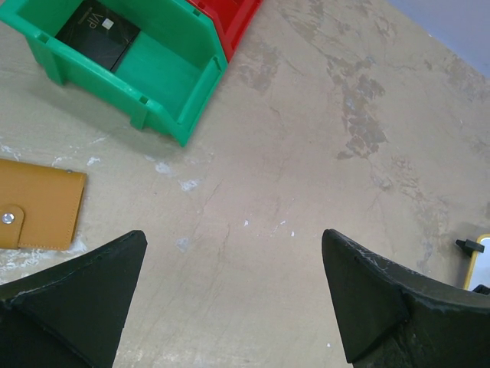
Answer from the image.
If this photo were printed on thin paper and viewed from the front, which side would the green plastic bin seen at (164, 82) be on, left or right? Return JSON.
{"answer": "left"}

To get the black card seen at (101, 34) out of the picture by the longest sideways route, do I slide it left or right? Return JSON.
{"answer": "right"}

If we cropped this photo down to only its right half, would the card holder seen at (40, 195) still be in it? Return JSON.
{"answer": "no"}

